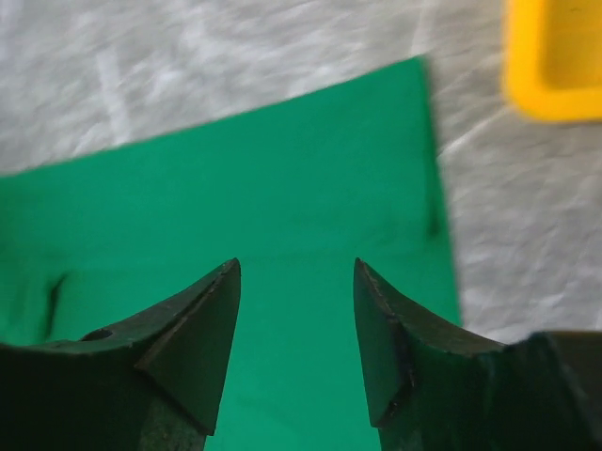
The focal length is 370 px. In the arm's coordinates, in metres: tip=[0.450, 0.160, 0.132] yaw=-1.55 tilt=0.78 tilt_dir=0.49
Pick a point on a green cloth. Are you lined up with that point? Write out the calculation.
Green cloth: at (297, 187)
Going straight down, the gripper lands at: (370, 222)
Offset right in the picture ~ -0.053 m
Offset up in the picture ~ 0.022 m
Picture right, in the arm's axes = (cos(yaw), sin(yaw)) = (cos(-1.55), sin(-1.55)) = (0.021, -1.000)
Picture up, in the arm's axes = (-sin(yaw), cos(yaw)) = (1.000, 0.021)
Move = offset right * picture right + offset up * picture up = -0.053 * (0.021, -1.000) + 0.022 * (1.000, 0.021) = (0.021, 0.053) m
New position = tip + move = (0.450, 0.160) + (0.021, 0.053) = (0.471, 0.213) m
Distance to move = sqrt(0.021**2 + 0.053**2) = 0.057 m
Lined up (within 0.02 m)? 0.057 >= 0.02, so no
